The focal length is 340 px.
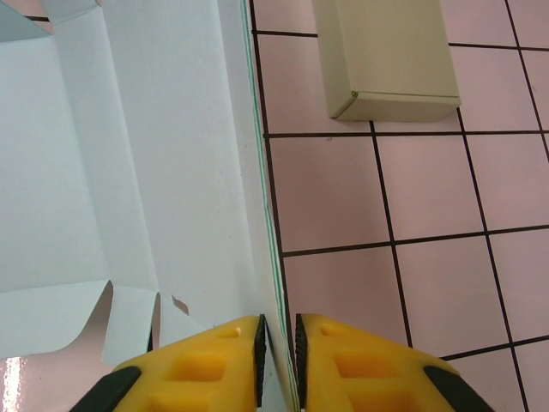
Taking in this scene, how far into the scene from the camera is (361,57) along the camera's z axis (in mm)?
273

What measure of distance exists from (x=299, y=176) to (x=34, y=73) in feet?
0.64

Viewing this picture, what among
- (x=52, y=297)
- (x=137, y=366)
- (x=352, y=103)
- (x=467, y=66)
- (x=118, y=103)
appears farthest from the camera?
(x=467, y=66)

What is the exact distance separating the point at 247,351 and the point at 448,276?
27.8cm

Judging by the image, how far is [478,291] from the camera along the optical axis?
30.0 centimetres

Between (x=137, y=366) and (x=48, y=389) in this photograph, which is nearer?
(x=137, y=366)

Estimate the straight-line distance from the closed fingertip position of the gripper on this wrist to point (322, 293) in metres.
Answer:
0.18

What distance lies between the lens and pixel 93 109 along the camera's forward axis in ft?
0.63

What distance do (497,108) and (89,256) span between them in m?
0.40

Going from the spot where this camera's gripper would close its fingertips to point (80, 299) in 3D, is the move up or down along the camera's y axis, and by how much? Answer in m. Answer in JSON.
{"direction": "down", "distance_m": 0.020}

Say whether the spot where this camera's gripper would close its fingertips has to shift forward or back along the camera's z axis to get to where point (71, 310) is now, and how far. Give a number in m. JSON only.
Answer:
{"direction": "forward", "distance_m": 0.106}

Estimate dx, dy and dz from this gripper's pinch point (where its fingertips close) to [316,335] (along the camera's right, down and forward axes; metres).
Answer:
(0.007, -0.006, -0.018)

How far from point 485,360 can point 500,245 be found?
10.4 cm

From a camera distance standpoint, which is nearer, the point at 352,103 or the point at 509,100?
the point at 352,103

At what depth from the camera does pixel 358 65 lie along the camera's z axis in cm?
27.1

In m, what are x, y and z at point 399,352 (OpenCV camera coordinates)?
(0.025, 0.029, 0.068)

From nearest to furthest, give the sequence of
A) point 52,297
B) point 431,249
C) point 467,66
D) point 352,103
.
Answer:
point 52,297
point 352,103
point 431,249
point 467,66

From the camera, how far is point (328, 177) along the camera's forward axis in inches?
11.40

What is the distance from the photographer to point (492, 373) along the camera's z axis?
287 millimetres

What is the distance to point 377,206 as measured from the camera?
0.29m

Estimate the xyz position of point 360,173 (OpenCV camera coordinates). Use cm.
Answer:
(7.6, -3.1, 29.7)

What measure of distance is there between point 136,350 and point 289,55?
0.865 ft

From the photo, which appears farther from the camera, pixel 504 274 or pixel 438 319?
pixel 504 274

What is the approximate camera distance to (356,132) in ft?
1.00

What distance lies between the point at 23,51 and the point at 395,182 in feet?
0.96

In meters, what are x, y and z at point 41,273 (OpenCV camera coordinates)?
(-0.148, 0.040, 0.213)

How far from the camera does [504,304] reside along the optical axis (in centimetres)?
30.3
